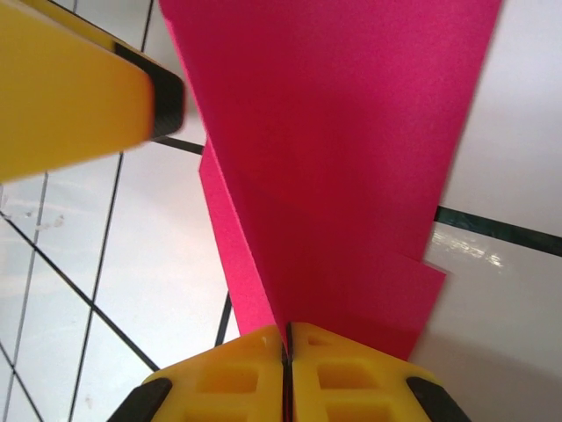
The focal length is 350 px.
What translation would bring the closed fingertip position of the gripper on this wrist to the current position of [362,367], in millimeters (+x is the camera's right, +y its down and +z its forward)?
(14, -4, -24)

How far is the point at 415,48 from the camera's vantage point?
9.1cm

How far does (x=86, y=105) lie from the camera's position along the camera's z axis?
2.38 inches

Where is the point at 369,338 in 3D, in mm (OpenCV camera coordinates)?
(24, 34, 95)

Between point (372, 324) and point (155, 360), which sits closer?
point (372, 324)

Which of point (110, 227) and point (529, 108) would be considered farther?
point (110, 227)

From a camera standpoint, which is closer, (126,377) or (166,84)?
(166,84)

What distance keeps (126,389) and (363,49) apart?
0.599 feet

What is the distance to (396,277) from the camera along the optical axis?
9.2 centimetres

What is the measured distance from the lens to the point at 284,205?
10.5 cm

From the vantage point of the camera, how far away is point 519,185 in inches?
3.06

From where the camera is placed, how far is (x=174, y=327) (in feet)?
0.493

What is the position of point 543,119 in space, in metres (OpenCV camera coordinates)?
(0.058, -0.021, 0.076)

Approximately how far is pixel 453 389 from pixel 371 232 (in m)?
0.043

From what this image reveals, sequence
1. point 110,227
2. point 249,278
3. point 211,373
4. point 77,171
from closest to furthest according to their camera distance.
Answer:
point 211,373 → point 249,278 → point 110,227 → point 77,171

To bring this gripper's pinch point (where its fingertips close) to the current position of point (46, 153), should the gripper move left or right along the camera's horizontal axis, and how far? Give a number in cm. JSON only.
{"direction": "left", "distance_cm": 4.1}

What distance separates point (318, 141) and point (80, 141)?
2.48 inches

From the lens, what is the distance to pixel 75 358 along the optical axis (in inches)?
8.11

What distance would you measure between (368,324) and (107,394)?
15.8 centimetres

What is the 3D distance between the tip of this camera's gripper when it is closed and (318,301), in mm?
15

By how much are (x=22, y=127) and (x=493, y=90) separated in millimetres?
97

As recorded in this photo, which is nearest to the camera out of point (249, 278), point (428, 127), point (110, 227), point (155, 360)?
point (428, 127)

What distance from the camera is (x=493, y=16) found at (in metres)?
0.082

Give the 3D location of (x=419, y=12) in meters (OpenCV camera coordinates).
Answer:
(0.037, -0.053, 0.091)

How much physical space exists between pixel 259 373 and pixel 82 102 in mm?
59

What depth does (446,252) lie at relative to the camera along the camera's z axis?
8.6 centimetres

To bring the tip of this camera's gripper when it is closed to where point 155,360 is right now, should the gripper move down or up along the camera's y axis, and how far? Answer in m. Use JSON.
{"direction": "down", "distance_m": 0.032}
